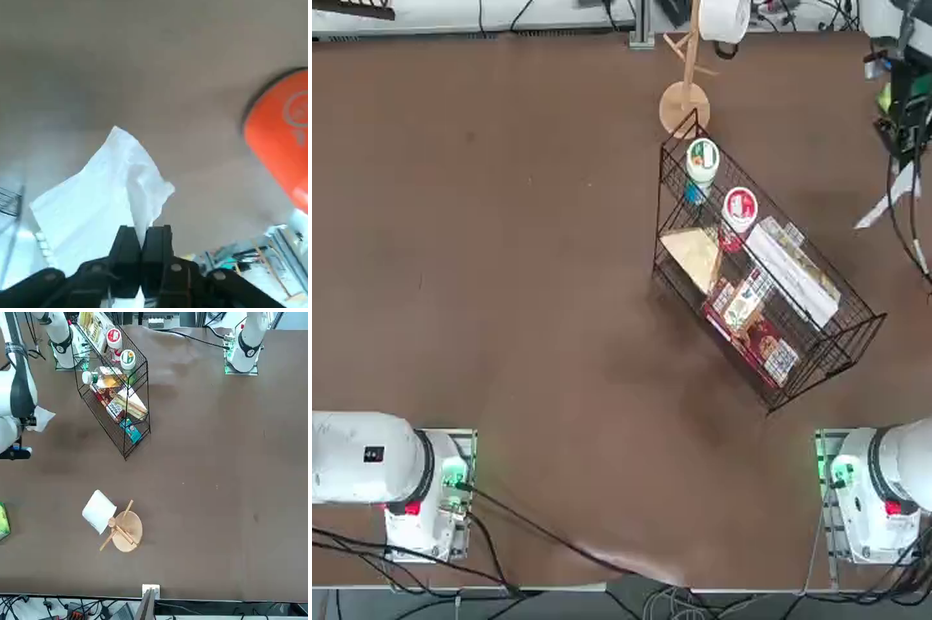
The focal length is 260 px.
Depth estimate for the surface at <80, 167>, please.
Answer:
458 millimetres
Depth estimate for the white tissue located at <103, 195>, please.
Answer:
190 millimetres
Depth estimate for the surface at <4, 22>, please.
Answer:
282 millimetres
